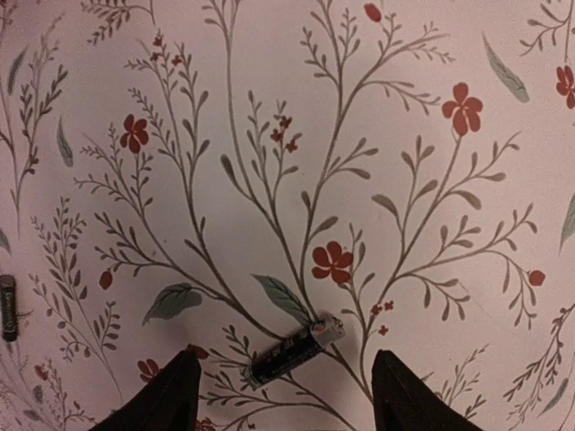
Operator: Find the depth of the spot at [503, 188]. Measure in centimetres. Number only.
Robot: 9.6
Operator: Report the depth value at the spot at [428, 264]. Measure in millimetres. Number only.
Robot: 102
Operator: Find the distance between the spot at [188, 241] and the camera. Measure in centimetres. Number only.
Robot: 10.8
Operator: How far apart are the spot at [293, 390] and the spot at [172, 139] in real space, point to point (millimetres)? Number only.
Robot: 110
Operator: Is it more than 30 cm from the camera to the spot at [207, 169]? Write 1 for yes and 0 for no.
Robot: 0
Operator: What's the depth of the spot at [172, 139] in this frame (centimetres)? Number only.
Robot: 10.4
